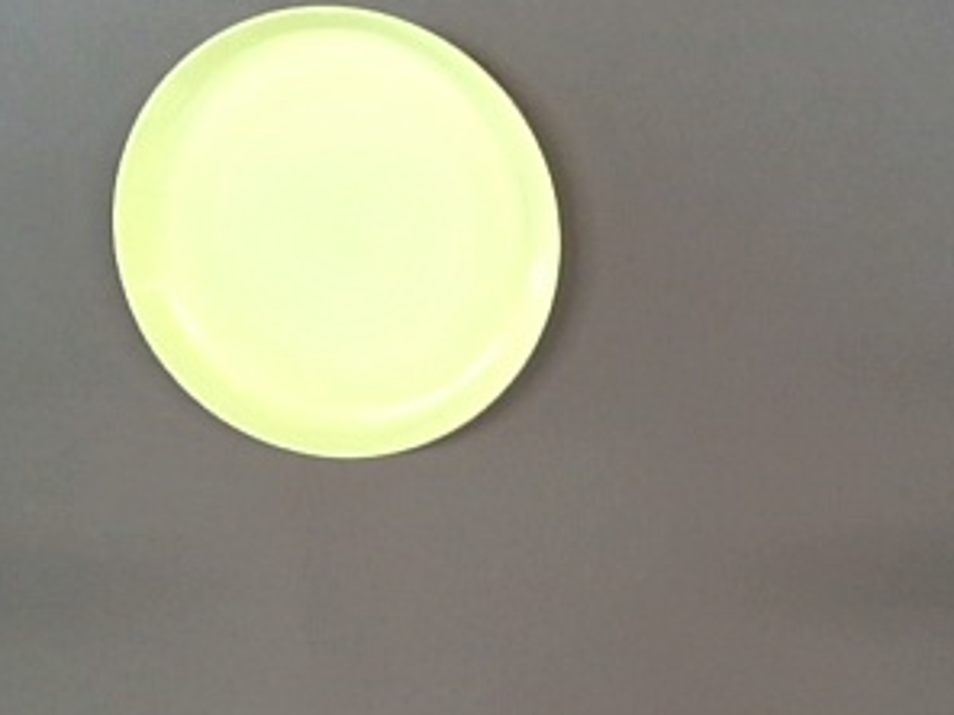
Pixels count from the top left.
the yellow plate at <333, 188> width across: 7.3 in.
